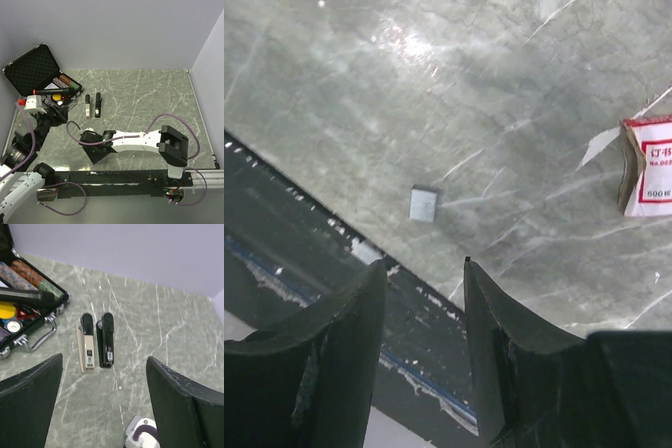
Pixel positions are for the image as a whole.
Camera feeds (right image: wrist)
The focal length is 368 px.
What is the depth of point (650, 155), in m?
0.140
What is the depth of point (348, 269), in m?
0.212
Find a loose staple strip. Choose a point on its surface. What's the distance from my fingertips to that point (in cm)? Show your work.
Where the fingertips would meet: at (424, 267), depth ≈ 14.9 cm
Loose staple strip: at (424, 203), depth ≈ 17.7 cm
Ahead = object depth − fingertip depth = 17.7 − 14.9 = 2.8 cm
Right of the fingertips ≈ -0.1 cm
Down from the fingertips ≈ -2.7 cm
Total distance = √(ahead² + right² + down²) = √(2.8² + (-0.1)² + (-2.7)²) = 3.9 cm
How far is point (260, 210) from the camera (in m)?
0.203
